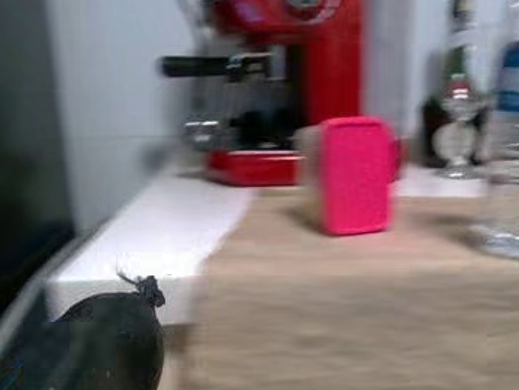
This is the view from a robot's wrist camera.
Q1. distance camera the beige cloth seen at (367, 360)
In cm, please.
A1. About 40.2 centimeters

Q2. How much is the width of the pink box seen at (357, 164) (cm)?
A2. About 6.4 centimeters

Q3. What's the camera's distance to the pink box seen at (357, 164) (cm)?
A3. About 46.4 centimeters

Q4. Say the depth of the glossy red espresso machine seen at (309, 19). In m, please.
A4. About 0.668 meters

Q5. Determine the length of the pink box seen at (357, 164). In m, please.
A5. About 0.090 meters

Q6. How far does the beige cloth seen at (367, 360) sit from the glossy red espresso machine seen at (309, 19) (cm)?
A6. About 43.1 centimeters

